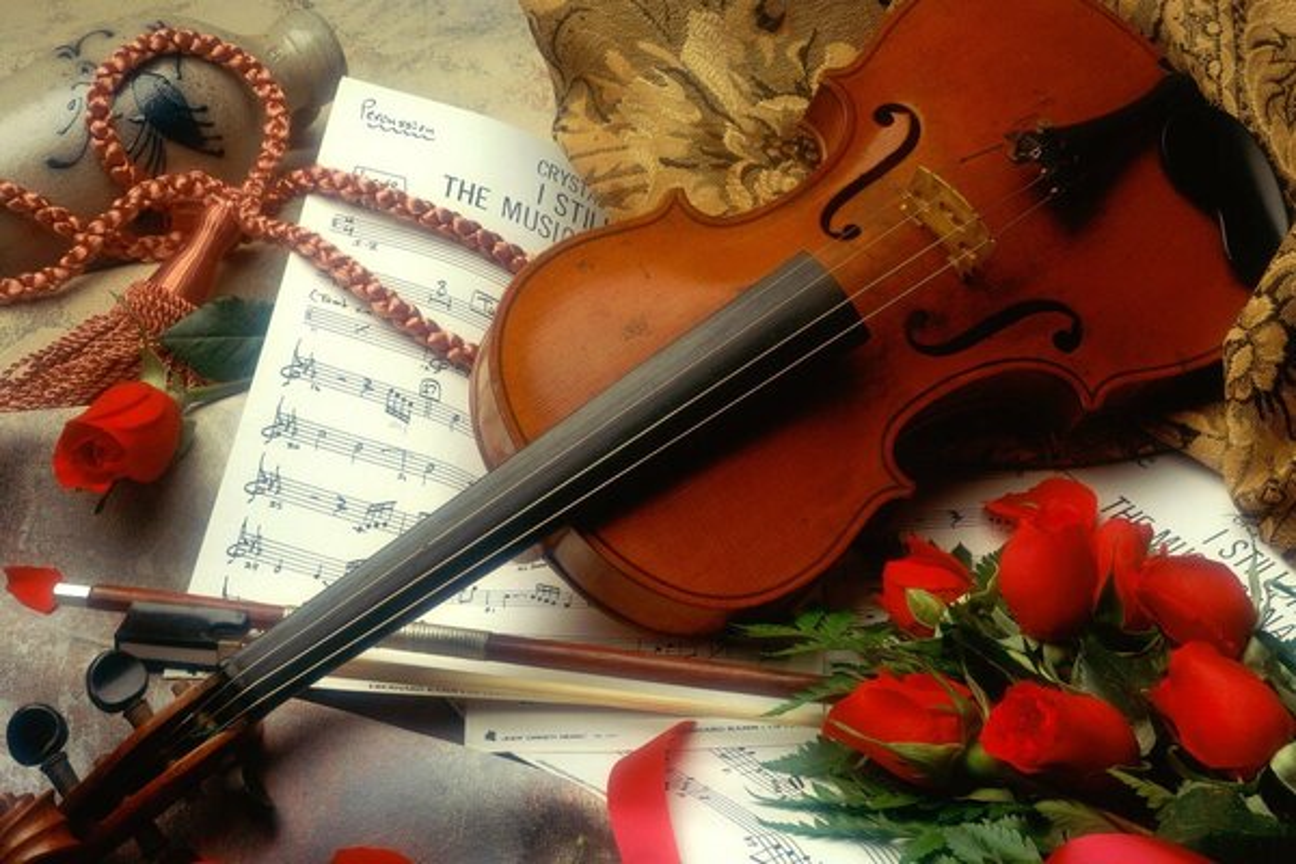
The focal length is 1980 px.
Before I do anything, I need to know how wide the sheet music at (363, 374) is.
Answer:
~0.225 m
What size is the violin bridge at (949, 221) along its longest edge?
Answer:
~0.045 m
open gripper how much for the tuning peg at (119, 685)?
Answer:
~0.022 m
